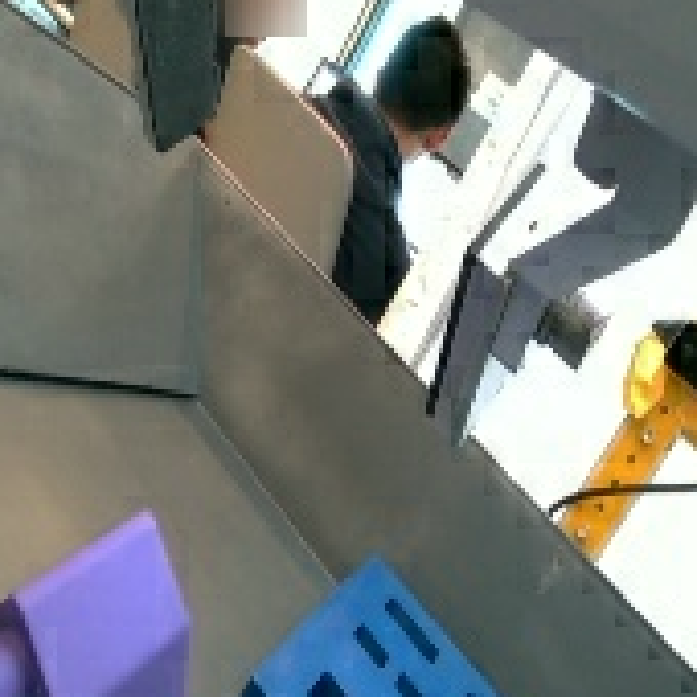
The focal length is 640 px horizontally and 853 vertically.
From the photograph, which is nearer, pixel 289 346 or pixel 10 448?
pixel 10 448

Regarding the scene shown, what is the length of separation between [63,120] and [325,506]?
32.7cm

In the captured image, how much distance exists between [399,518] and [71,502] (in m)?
0.283

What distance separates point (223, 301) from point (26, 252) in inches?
8.95

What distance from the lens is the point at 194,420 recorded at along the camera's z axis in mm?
582

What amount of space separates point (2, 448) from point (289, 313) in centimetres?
30.5

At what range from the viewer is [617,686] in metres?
0.498

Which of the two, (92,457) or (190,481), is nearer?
(92,457)

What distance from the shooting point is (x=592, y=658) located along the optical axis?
505 millimetres

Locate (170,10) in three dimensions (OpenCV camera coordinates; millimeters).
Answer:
(-44, -62, 153)

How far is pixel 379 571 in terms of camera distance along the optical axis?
49.2 cm

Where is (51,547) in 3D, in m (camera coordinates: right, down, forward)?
(-0.163, 0.082, 0.332)

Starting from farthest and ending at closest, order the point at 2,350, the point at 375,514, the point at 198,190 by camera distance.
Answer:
the point at 198,190 → the point at 375,514 → the point at 2,350

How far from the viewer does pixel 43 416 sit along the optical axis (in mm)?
410

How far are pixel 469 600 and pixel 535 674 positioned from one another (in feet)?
0.205

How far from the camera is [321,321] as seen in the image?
606 millimetres

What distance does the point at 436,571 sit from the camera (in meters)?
0.541

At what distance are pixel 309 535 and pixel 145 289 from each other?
0.221 meters

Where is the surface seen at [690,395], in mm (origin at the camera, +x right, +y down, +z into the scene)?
(275, 29, 549)

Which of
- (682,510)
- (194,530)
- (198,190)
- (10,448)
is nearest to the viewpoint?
(10,448)

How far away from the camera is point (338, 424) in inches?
22.96

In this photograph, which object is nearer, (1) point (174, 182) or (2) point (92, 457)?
(2) point (92, 457)

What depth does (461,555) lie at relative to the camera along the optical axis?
0.540m
